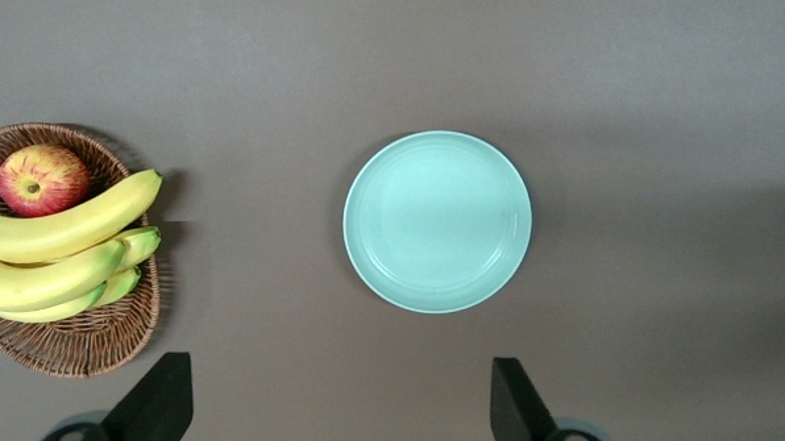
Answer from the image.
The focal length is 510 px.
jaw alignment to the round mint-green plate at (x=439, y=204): 80 mm to the right / 16 mm up
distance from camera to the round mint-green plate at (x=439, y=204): 553 mm
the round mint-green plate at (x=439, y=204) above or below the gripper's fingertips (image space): above
